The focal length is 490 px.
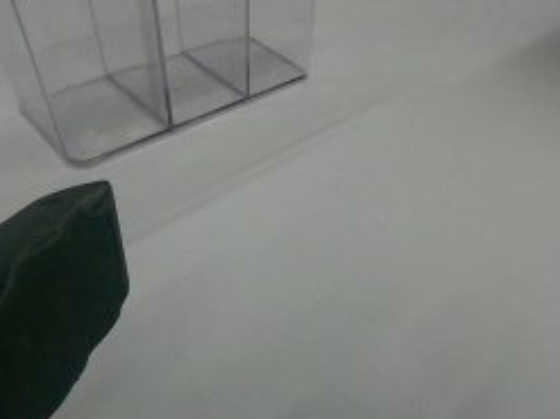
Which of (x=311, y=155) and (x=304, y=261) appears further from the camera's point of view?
(x=311, y=155)

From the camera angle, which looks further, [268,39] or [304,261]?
[268,39]

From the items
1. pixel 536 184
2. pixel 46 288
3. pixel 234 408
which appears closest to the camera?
pixel 46 288

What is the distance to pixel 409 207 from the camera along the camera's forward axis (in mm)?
189

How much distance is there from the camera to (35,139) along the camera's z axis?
0.696 ft

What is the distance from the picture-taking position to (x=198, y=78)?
0.691 ft

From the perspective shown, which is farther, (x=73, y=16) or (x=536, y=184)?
(x=536, y=184)

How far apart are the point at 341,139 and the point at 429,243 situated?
0.225 feet

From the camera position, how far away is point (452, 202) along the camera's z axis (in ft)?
0.63

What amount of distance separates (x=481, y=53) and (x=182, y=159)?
0.20 m

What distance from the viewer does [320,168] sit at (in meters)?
0.20

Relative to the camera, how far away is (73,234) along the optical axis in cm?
7.6

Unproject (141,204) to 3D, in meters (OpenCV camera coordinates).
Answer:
(-0.050, -0.002, 0.185)

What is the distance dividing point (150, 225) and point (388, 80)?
0.15 meters

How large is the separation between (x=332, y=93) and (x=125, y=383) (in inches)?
6.65

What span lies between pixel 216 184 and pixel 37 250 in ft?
0.42

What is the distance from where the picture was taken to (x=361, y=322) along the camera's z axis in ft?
0.49

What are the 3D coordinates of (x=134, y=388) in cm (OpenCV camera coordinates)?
(-3.8, 4.7, 13.3)

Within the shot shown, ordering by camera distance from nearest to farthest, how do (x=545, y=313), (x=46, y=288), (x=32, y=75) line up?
(x=46, y=288)
(x=545, y=313)
(x=32, y=75)

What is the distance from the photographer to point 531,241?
177mm

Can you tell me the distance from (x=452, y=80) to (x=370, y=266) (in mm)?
148

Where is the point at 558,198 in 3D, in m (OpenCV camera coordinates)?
(0.117, -0.005, 0.196)

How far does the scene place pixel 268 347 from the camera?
0.469 feet
